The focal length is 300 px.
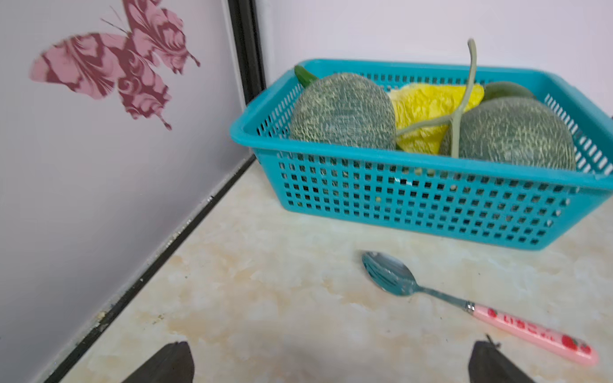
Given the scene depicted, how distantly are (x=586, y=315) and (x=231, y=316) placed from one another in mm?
286

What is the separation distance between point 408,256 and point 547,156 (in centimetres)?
13.6

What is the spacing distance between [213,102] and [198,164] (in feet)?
0.281

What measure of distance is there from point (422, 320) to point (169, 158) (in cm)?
31.7

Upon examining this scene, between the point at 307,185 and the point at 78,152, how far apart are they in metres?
0.205

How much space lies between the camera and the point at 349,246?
0.971ft

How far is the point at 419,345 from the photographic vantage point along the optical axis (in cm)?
21.8

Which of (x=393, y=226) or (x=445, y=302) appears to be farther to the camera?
(x=393, y=226)

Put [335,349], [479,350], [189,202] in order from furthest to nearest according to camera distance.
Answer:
[189,202], [335,349], [479,350]

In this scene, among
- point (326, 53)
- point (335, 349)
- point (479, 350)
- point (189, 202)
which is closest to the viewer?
point (479, 350)

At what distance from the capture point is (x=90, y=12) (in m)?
0.264

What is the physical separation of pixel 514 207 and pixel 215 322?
10.34 inches

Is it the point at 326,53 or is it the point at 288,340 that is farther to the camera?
the point at 326,53

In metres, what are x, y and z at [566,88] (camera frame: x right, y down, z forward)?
(0.293, -0.109, 0.321)

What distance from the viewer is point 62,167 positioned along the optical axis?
0.866 feet

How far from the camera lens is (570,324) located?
222mm

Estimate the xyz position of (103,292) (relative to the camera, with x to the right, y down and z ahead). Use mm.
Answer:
(-197, 93, 302)

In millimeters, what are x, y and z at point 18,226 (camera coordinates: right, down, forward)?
(-221, 26, 242)

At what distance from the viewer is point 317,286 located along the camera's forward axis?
0.263 m

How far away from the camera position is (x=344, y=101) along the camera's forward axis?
0.264 meters

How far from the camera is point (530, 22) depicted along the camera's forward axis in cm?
35.2

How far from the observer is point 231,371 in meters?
0.213

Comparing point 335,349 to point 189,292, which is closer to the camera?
point 335,349
